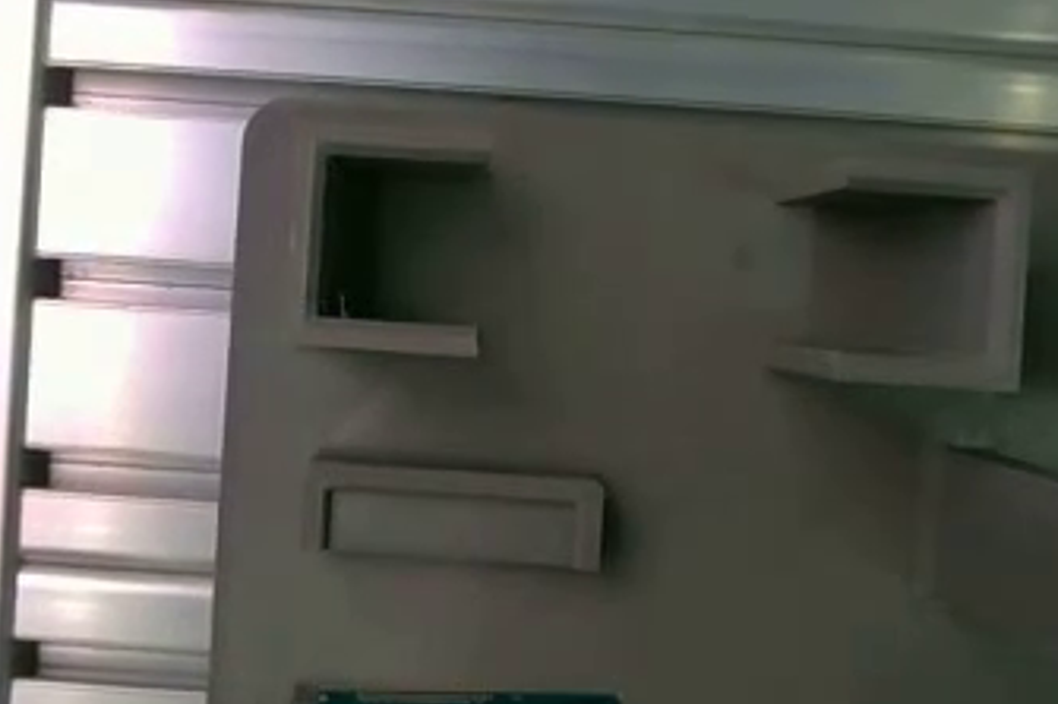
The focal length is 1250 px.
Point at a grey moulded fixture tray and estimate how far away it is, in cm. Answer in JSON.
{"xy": [911, 241], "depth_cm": 24.5}
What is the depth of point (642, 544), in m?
0.253
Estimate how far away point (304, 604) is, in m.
0.252
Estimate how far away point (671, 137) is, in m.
0.253
